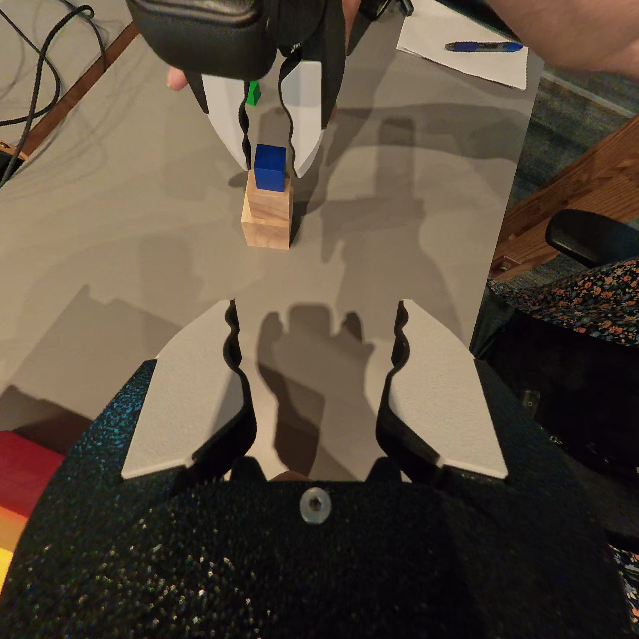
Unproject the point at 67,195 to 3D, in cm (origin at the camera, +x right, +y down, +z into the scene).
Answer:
(-29.7, -14.7, 31.6)

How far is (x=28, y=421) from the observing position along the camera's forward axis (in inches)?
10.23

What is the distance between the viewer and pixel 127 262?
0.31 m

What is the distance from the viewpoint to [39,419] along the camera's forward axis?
0.858ft

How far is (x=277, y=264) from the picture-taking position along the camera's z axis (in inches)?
12.89

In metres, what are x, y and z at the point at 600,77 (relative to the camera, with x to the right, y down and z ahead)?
(1.787, -1.539, 1.706)

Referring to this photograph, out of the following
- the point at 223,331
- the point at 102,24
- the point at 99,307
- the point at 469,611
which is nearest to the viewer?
the point at 469,611

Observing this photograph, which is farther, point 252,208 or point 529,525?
point 252,208

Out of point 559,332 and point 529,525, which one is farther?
point 559,332

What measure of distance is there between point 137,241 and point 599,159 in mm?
1109

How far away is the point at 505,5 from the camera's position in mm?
209

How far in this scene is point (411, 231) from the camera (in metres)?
0.36

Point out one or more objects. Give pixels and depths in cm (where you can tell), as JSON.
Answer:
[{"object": "blue pen", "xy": [484, 46], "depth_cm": 44.5}, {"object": "chair armrest", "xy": [587, 238], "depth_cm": 40.2}, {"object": "white sheet", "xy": [484, 65], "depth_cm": 44.4}, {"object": "green block", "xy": [253, 93]}, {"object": "blue cube", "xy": [269, 167], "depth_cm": 22.5}, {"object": "grey table", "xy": [121, 242], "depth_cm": 31.1}]

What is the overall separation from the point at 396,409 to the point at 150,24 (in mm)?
133

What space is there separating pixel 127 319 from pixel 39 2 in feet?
1.59

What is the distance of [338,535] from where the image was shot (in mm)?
45

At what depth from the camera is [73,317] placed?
11.28 inches

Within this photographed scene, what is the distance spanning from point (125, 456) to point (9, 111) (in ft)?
1.71
